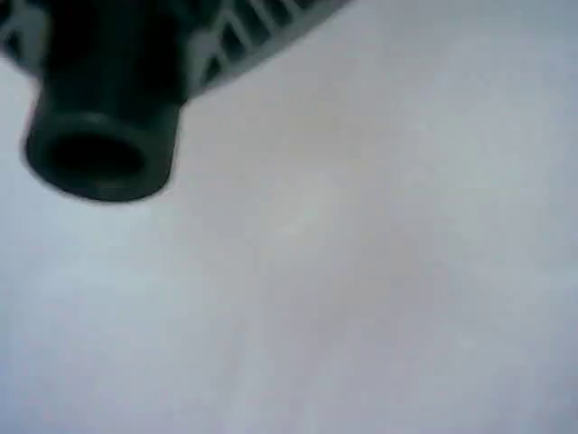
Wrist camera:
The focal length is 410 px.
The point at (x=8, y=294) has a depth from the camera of 192 mm.
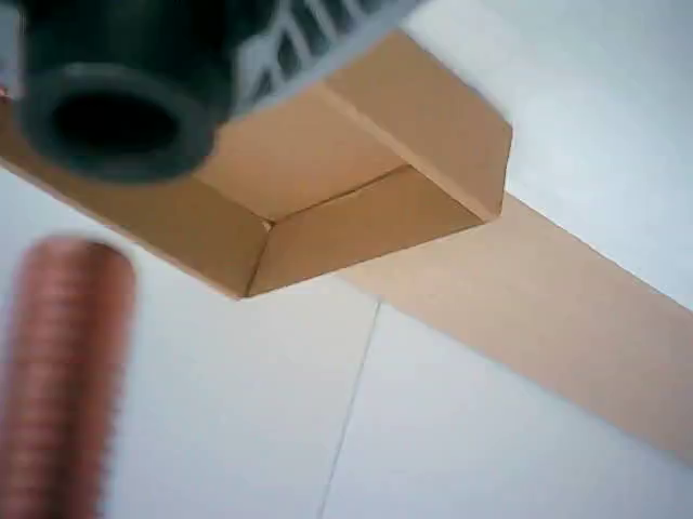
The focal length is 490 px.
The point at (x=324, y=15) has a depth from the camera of 349 mm.
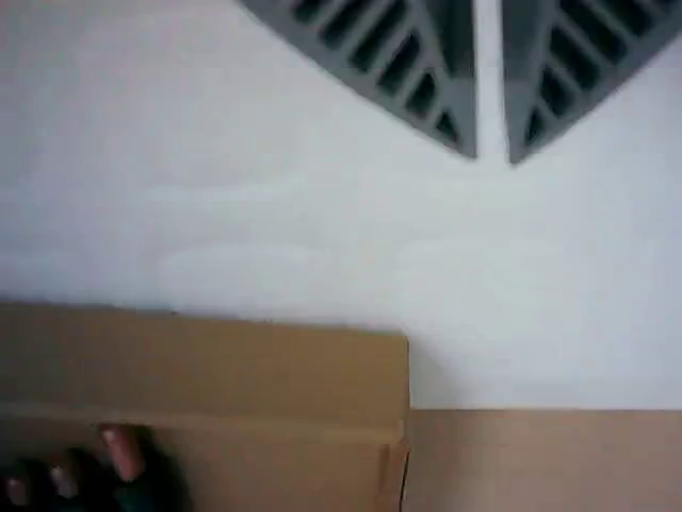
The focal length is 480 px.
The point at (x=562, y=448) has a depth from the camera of 213 mm.
